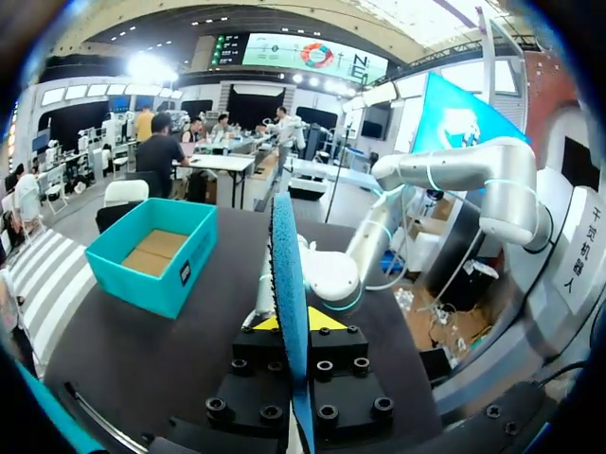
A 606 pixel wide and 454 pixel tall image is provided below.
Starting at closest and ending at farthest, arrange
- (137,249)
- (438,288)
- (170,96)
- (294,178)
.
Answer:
(137,249) < (438,288) < (294,178) < (170,96)

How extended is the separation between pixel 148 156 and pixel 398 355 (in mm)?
2030

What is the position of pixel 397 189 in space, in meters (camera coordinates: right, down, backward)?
(0.282, -0.124, -0.533)

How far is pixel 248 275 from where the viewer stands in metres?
0.588

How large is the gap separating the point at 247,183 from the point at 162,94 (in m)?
5.463

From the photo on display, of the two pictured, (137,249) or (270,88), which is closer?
(137,249)

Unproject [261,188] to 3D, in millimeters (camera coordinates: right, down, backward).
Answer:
(-514, -560, -2535)

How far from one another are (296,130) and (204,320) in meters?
3.119

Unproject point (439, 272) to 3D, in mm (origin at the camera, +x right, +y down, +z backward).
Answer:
(1425, 424, -1674)

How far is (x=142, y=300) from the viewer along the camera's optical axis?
352 mm

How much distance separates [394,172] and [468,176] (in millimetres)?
235

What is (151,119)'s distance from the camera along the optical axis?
1.223 m

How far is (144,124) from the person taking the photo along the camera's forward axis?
2624 millimetres

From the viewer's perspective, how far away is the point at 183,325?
377mm

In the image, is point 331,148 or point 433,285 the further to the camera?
point 331,148

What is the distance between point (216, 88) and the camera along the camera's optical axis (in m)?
4.923

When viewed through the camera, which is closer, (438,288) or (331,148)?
(438,288)

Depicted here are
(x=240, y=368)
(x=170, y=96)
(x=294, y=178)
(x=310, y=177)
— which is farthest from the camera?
(x=170, y=96)

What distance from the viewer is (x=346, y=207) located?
3.496 m

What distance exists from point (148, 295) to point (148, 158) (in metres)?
1.540

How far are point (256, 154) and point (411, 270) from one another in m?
2.874

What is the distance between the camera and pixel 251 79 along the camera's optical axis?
490.4cm

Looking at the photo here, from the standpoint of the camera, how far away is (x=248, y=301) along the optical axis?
501mm
